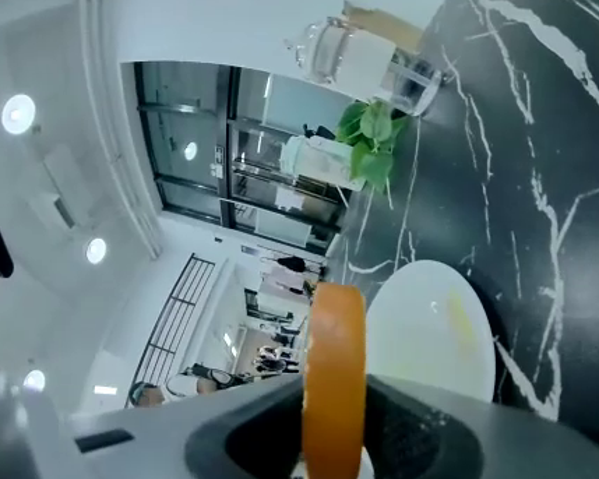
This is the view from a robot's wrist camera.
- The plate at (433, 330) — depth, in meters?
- 0.101 m
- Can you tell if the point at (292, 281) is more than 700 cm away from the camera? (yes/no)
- no
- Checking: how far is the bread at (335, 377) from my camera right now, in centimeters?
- 7.0 cm
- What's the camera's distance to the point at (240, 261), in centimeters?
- 538.2 cm
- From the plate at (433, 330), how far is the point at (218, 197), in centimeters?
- 489.1 cm
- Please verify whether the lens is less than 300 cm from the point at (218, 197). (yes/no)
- no
